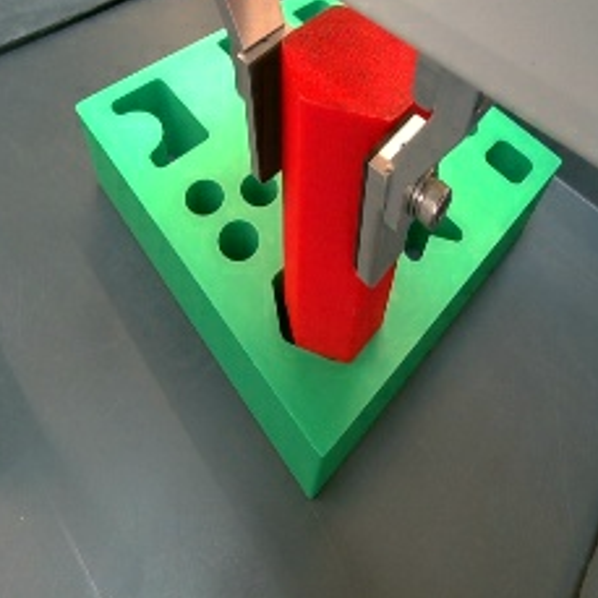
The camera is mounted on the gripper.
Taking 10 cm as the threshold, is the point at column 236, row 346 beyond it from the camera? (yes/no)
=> Yes
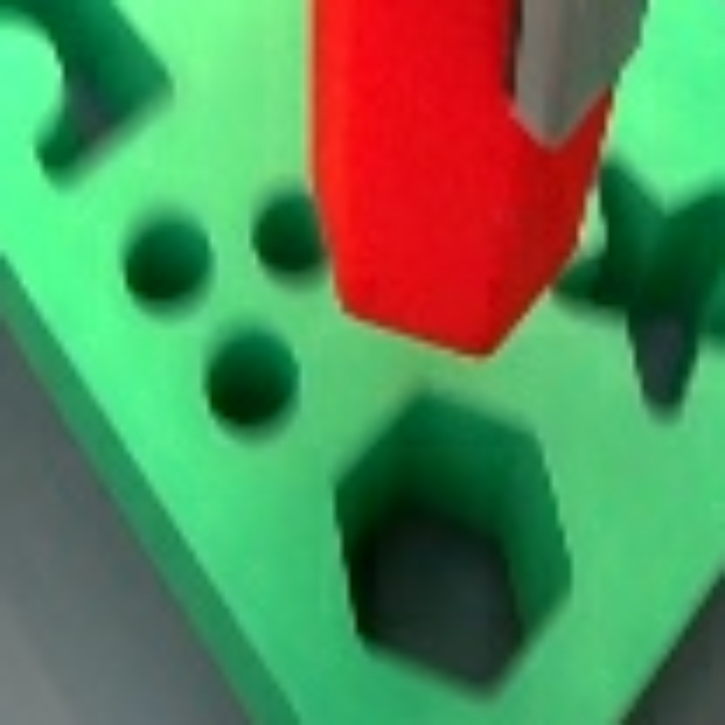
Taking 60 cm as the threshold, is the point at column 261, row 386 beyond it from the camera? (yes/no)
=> No
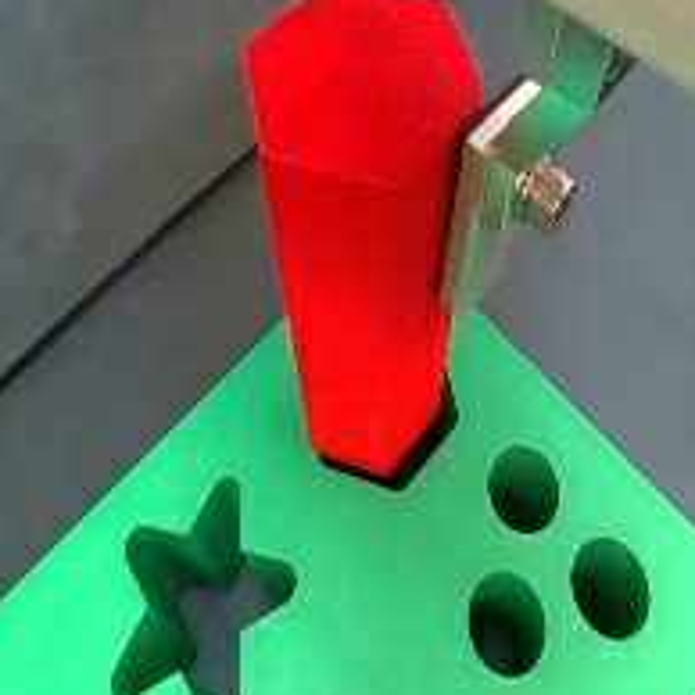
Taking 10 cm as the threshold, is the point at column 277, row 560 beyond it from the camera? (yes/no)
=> Yes
